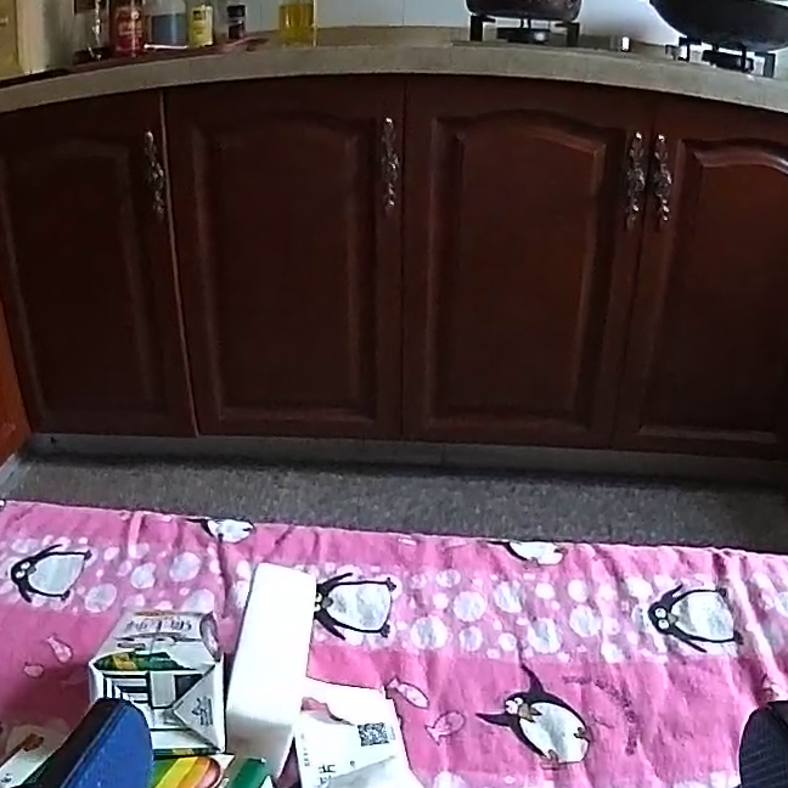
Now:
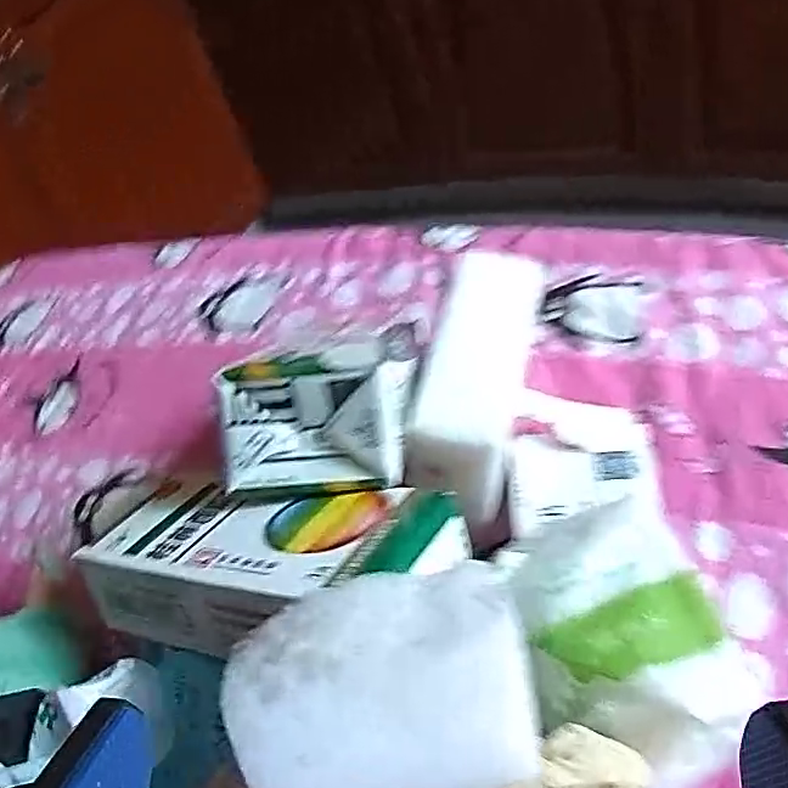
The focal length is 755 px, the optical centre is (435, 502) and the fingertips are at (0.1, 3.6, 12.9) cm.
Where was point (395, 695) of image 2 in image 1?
out of view
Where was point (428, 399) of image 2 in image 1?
[237, 685]
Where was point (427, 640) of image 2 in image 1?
out of view
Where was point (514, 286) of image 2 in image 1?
[298, 597]
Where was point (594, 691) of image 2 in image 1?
out of view
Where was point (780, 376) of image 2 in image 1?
[498, 657]
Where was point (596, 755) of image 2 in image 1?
out of view
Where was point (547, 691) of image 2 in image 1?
out of view
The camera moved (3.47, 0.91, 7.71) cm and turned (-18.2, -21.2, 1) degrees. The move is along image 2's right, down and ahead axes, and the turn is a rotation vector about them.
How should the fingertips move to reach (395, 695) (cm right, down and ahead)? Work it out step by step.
Same point in image 1: out of view, so can't triangulate
Depth: about 13.4 cm
Right of the camera = (x - centre x) * depth / focal length = (395 - 435) * 13.4 / 755 = -0.7 cm
Down from the camera = (y - centre y) * depth / focal length = (695 - 502) * 13.4 / 755 = 3.4 cm
Offset = (right, down, depth) - fingertips = (-0.7, 3.4, 13.4) - (0.1, 3.6, 12.9) = (-0.8, -0.2, 0.5) cm
Would closing now pinch that exact spot? yes
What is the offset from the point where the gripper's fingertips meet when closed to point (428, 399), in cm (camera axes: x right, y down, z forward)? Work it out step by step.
Same point in image 1: (237, 685)
Lens distortion: too large to triangulate
Depth: about 22.2 cm
Right of the camera = (x - centre x) * depth / focal length = (428 - 435) * 22.2 / 755 = -0.2 cm
Down from the camera = (y - centre y) * depth / focal length = (399 - 502) * 22.2 / 755 = -3.0 cm
Offset = (right, down, depth) - fingertips = (-0.2, -3.0, 22.2) - (0.1, 3.6, 12.9) = (-0.3, -6.6, 9.3) cm
Would closing now pinch that exact spot? no
